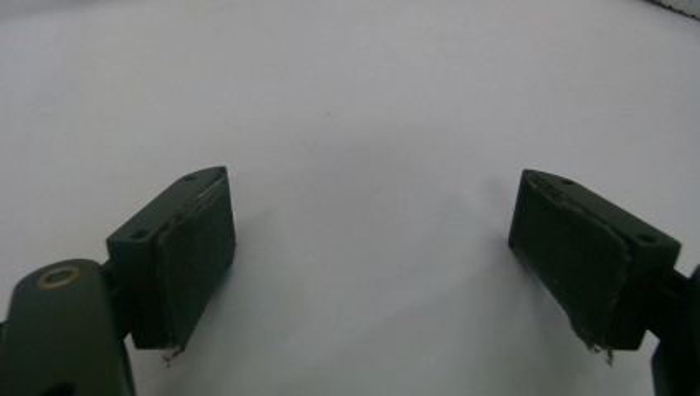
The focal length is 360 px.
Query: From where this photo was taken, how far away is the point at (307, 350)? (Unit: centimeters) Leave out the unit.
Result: 8.9
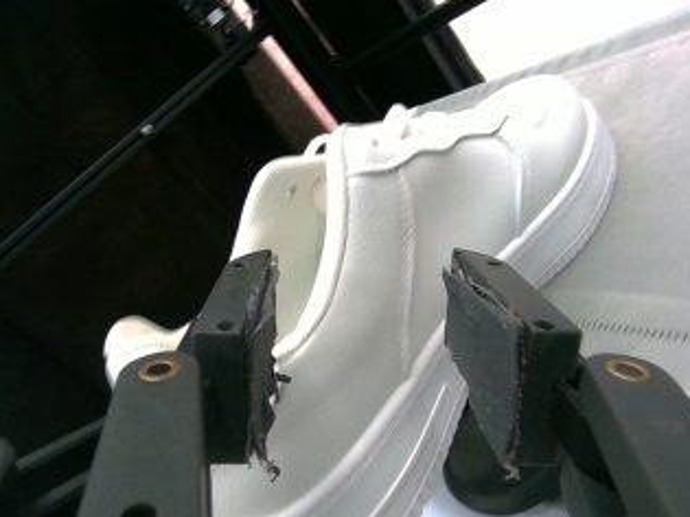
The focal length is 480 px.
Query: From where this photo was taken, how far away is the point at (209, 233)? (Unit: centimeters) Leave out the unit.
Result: 128.0
